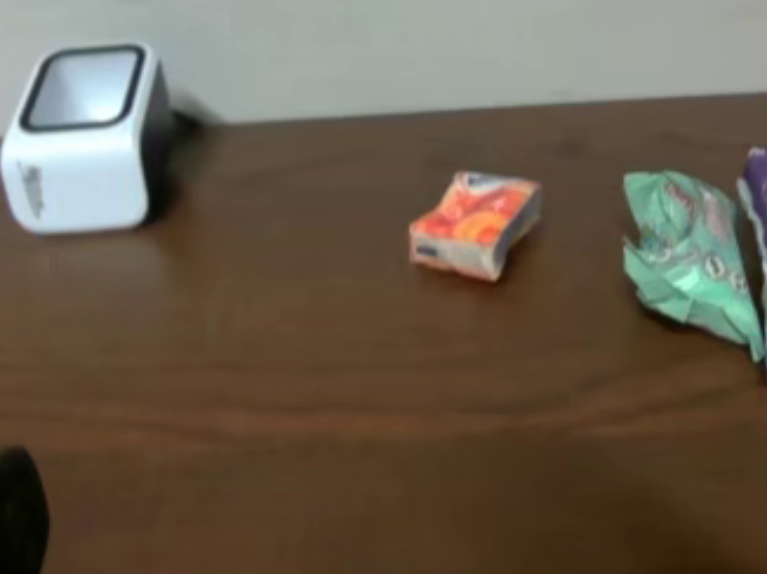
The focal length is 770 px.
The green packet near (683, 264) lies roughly 28.8 cm from the fingertips.
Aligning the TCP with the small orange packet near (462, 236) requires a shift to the right.
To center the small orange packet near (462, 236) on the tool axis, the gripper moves 2.5 cm to the right and 10.0 cm down.
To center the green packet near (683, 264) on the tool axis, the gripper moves 12.4 cm to the right and 9.2 cm down.
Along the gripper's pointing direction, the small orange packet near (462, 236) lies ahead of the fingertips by 29.0 cm.
